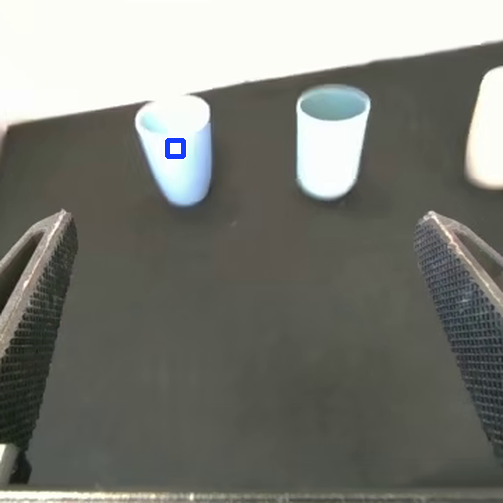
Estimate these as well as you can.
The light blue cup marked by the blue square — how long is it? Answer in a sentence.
My estimate is 4.7 inches.
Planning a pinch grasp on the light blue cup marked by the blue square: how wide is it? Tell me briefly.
About 2.8 inches, judging by the image.
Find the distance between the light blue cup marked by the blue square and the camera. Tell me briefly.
17.7 inches.
